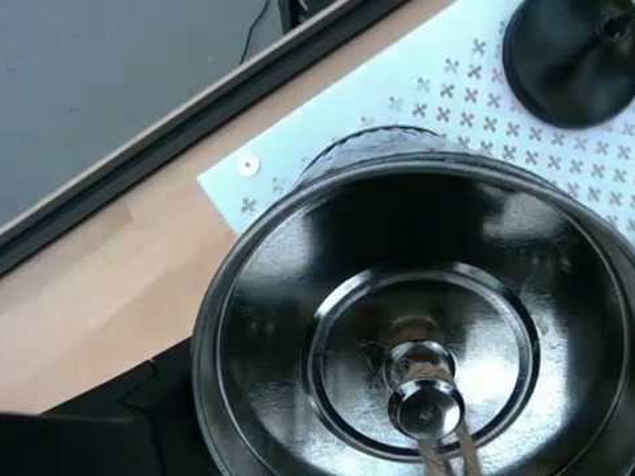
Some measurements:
The shiny silver candle stick holder at <429, 329> is at a depth of 71 mm.
The camera sees point <564, 19> at a depth of 170 mm.
Out of point <335, 25> and point <349, 311>, the one further from the camera is point <335, 25>.
Looking at point <328, 398> and point <147, 197>, the camera sits closer to point <328, 398>.
